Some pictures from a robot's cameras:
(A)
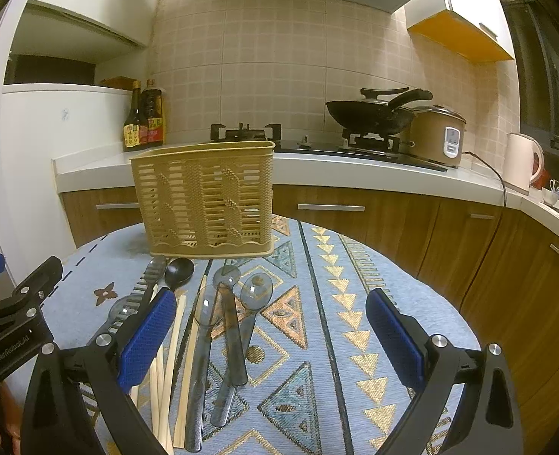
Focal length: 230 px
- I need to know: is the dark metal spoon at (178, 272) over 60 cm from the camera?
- no
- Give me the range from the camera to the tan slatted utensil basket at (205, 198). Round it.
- 27 cm
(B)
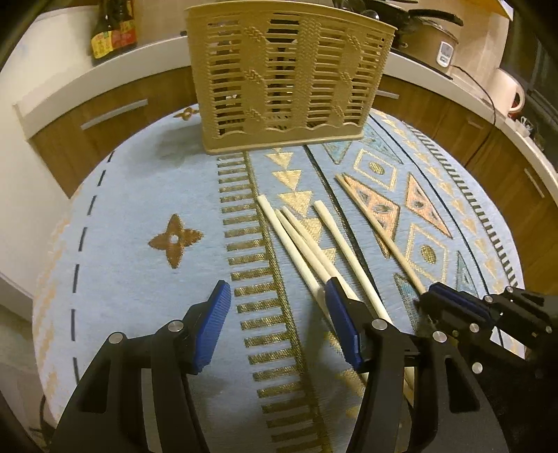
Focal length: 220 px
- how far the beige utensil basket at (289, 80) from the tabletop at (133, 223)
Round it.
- 18 cm
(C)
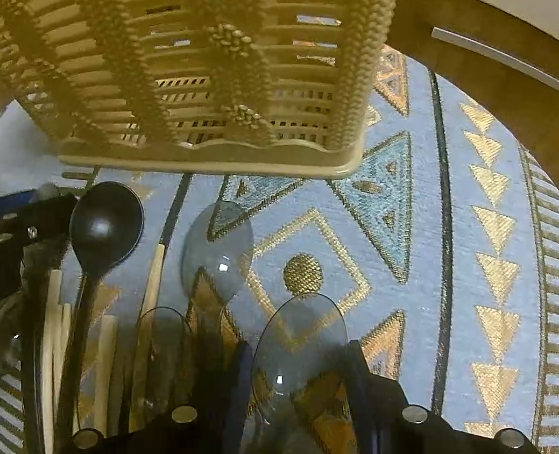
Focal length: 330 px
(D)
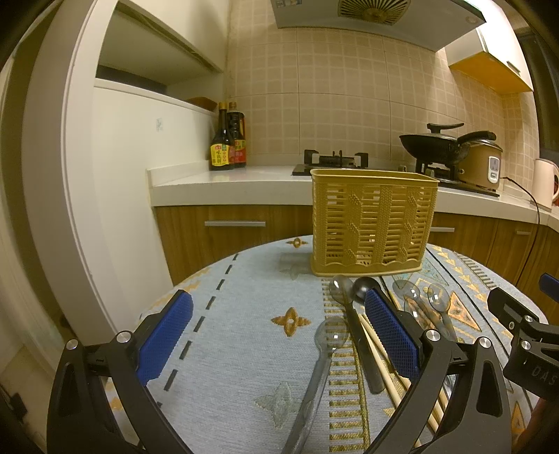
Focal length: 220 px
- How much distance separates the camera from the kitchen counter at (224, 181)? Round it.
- 43 cm
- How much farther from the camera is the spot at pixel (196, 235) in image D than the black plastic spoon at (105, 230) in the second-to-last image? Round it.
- 36 cm
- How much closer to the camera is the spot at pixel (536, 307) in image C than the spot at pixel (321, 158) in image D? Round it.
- 56 cm
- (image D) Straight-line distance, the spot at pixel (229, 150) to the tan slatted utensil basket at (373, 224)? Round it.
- 62 cm
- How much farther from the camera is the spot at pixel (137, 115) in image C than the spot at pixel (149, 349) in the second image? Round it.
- 7 cm
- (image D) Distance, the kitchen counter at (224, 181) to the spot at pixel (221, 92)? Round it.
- 71 cm
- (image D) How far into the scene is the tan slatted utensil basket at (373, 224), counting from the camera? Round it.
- 26 cm
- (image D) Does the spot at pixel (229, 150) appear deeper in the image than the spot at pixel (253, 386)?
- yes
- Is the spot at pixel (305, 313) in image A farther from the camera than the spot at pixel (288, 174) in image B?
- yes
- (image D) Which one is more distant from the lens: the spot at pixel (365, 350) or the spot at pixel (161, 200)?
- the spot at pixel (161, 200)
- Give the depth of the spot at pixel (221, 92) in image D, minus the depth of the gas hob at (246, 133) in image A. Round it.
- 19 cm
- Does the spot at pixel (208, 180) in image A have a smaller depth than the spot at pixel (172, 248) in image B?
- no
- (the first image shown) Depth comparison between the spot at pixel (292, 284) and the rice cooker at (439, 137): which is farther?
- the rice cooker at (439, 137)
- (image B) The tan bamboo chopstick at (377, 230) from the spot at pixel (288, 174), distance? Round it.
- 9 cm
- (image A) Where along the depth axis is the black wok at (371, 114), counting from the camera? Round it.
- 58 cm
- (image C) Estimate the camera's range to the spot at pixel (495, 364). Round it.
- 12 cm
